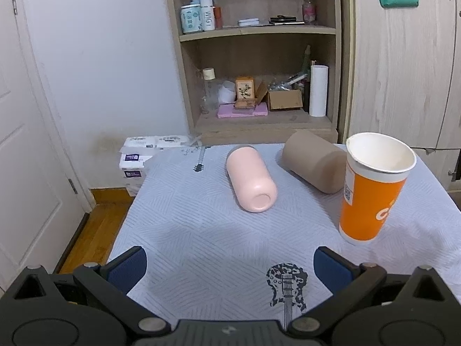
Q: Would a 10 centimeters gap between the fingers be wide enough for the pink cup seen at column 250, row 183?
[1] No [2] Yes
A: 2
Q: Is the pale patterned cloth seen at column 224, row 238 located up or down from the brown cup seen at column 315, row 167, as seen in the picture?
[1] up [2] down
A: 2
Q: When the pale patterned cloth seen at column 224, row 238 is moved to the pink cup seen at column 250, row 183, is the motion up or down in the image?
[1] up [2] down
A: 1
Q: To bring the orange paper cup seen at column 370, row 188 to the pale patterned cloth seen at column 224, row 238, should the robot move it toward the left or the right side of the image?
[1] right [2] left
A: 2
